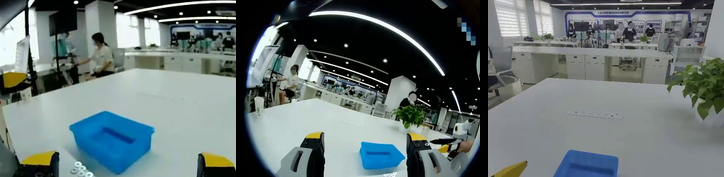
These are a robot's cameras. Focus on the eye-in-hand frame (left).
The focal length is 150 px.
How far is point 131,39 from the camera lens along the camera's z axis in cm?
551.3

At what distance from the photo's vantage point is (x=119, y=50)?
2587mm

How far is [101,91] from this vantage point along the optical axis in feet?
2.551

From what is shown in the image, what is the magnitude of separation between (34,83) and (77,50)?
4.034m

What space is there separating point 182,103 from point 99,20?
155.00 inches

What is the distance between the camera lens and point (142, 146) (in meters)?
0.281

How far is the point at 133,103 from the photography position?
1.936ft

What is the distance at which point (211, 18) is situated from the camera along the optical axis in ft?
13.658

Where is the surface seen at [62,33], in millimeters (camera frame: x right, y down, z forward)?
(-841, -808, 2023)

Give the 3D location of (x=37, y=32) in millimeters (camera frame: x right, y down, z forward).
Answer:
(-2467, -1653, 3802)

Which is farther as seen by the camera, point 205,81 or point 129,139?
point 205,81

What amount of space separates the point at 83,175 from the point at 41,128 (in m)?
0.259

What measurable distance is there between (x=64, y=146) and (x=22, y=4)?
0.742 m

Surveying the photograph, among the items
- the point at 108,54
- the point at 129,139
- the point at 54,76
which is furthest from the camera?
the point at 54,76

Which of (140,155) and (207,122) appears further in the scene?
(207,122)

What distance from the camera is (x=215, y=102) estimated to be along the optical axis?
0.509 meters

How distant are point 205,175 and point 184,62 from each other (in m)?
2.770

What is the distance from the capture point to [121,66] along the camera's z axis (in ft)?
8.517

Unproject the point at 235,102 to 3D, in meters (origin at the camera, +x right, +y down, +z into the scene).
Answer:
(0.481, 0.063, 0.474)

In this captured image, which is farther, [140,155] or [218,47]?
[218,47]

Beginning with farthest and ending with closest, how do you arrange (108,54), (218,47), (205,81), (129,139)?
(218,47) → (108,54) → (205,81) → (129,139)

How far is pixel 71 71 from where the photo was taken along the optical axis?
2.733 m

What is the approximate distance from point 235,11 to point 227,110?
5448mm
